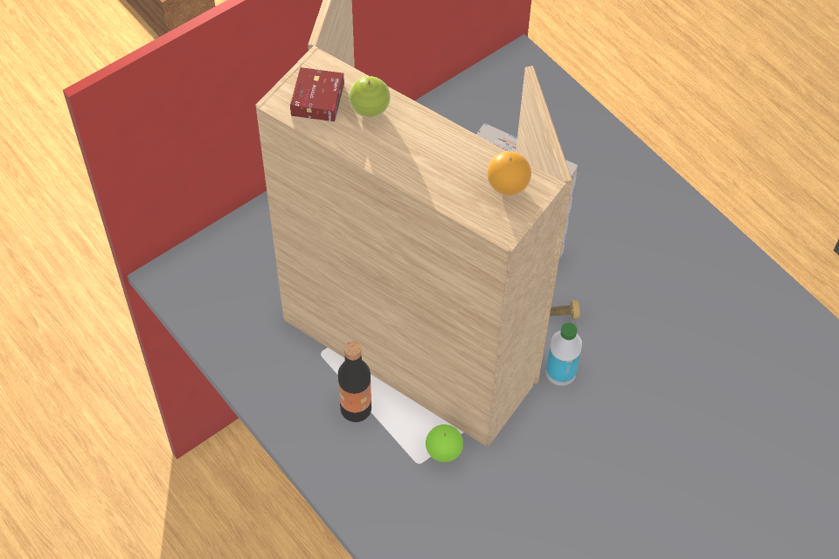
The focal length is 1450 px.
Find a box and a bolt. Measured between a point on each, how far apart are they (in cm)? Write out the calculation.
Box: at (317, 94), depth: about 230.0 cm
Bolt: at (567, 309), depth: about 286.8 cm
Difference across the image: about 57.7 cm
Depth difference = 286.8 - 230.0 = 56.8 cm
Total distance = sqrt(difference across the image^2 + depth difference^2) = sqrt(57.7^2 + 56.8^2) = 81.0 cm
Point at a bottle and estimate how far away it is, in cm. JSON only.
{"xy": [564, 355], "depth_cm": 271.0}
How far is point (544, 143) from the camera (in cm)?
233.0
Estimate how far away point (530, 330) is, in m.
2.549
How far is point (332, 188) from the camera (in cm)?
236.2
